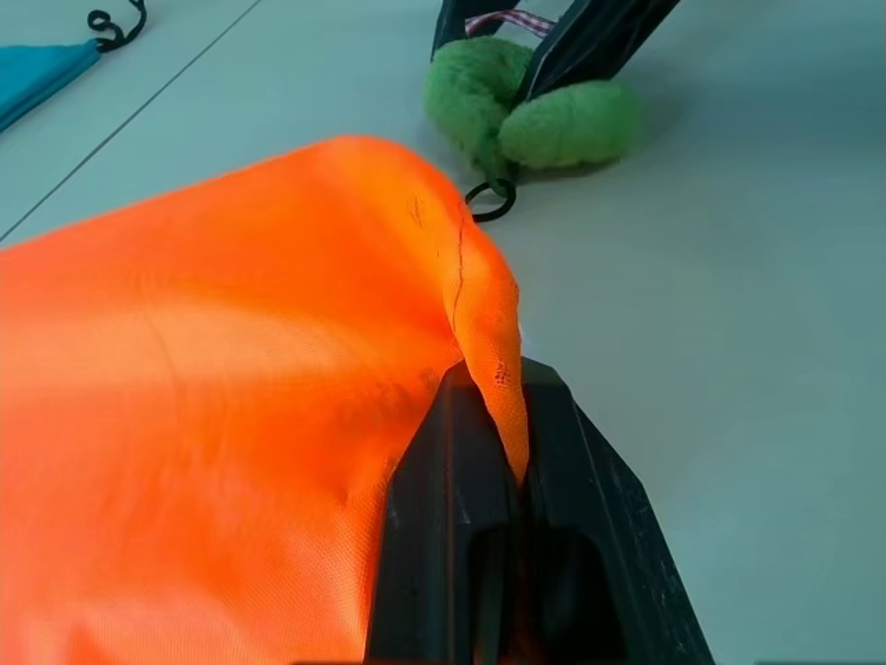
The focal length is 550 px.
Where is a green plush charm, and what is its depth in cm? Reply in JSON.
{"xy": [583, 123], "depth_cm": 17.9}
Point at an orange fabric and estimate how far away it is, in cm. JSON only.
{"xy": [229, 347], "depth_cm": 11.7}
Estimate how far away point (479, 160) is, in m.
0.192
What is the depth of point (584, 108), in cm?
17.8
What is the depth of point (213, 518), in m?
0.090
